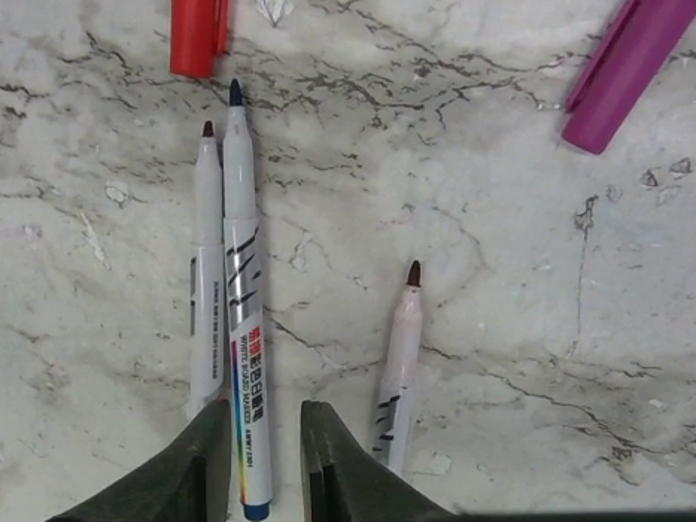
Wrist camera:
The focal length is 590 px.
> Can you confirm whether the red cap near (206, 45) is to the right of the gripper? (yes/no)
no
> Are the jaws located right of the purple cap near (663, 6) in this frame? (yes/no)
no
